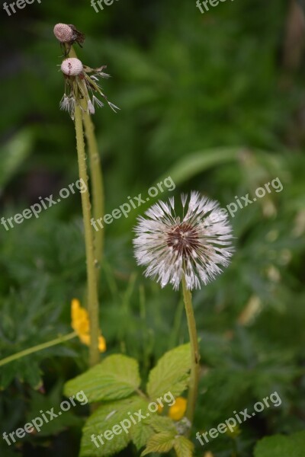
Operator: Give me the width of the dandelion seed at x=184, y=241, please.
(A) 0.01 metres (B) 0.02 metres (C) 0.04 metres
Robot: C
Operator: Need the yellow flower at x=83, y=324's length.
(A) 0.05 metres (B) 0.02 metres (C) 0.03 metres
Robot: C
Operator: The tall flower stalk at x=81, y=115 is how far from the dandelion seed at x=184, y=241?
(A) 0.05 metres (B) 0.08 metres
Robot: B
